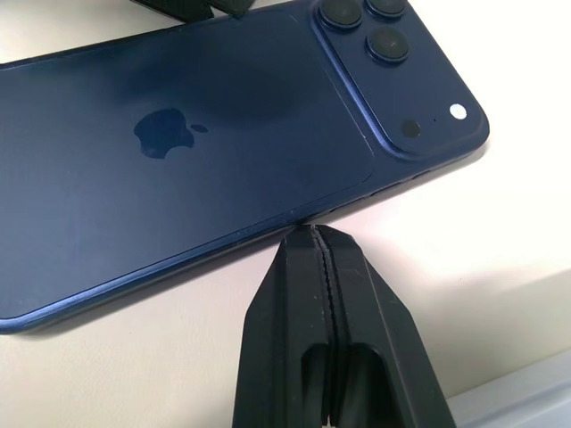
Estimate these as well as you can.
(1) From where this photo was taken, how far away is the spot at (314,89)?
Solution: 11.0 cm
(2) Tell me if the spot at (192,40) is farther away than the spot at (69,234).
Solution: yes
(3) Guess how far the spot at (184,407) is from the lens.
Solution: 8.7 cm
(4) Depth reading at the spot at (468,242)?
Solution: 11.0 cm
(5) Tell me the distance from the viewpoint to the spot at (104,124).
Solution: 9.8 cm
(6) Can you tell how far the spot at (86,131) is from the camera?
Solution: 9.6 cm
